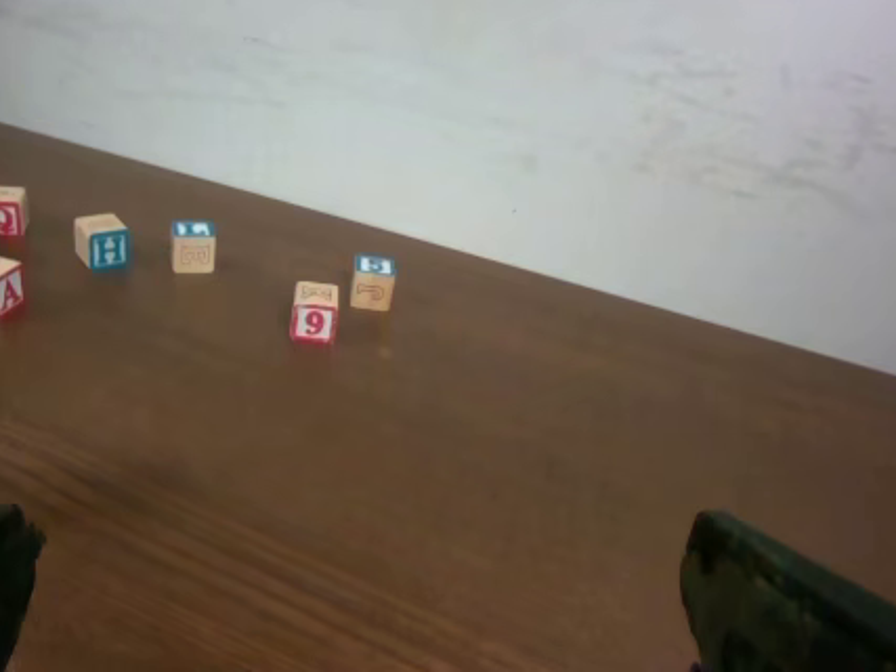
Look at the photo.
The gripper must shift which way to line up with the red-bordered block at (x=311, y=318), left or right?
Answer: left
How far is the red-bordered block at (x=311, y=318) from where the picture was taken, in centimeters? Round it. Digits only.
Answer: 46
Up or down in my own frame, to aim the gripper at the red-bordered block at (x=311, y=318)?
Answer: down
